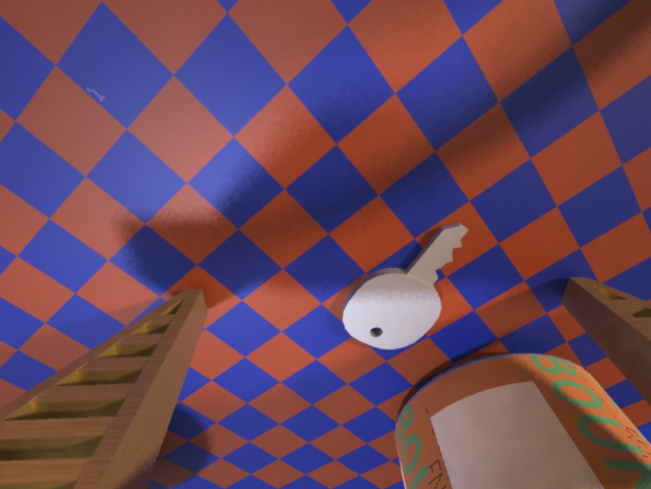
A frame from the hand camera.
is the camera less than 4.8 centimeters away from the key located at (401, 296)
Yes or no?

no

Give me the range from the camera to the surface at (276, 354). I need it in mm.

111

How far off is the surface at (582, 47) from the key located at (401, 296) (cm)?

6.9

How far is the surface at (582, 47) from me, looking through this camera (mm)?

71

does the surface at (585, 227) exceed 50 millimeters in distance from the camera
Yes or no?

yes

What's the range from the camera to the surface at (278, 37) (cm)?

6.8

